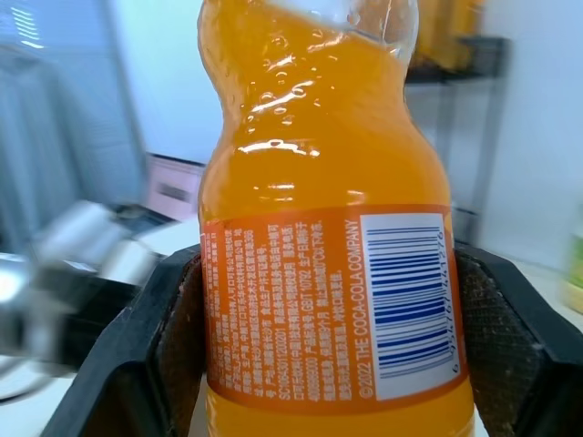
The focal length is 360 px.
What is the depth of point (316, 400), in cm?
6.2
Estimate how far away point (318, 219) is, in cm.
6.4
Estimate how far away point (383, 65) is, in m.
0.081
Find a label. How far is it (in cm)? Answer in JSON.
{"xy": [332, 304], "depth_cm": 6.3}
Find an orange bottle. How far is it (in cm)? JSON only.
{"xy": [334, 336], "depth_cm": 6.2}
